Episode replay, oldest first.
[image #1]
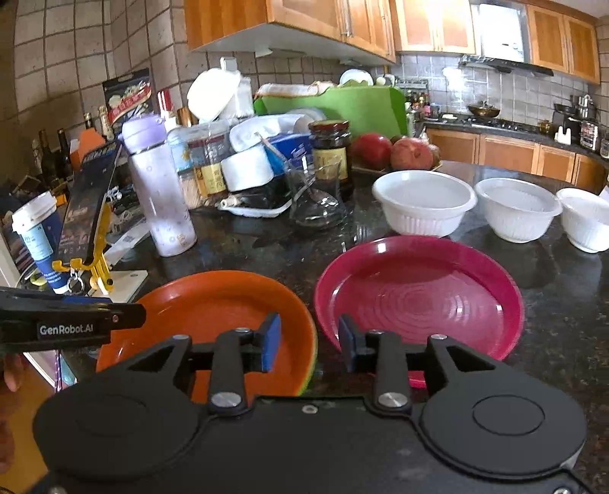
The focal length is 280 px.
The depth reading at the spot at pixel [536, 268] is 24.1cm.
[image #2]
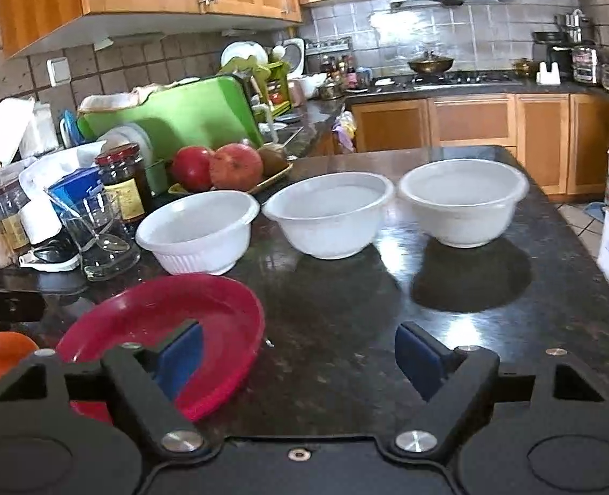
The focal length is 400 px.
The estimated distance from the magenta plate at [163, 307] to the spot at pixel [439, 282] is 23.7cm.
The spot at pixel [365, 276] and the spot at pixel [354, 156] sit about 36.4cm from each other.
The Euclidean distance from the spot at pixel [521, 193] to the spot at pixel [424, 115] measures 218.0cm.
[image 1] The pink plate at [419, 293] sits 24.1cm from the camera.
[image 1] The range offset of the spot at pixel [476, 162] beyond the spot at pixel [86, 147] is 143.2cm.
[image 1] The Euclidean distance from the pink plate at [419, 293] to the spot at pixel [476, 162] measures 234.0cm.
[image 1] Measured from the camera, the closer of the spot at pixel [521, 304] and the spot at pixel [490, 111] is the spot at pixel [521, 304].
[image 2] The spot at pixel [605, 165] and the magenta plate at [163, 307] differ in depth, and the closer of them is the magenta plate at [163, 307].
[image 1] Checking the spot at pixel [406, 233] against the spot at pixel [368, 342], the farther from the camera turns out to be the spot at pixel [406, 233].
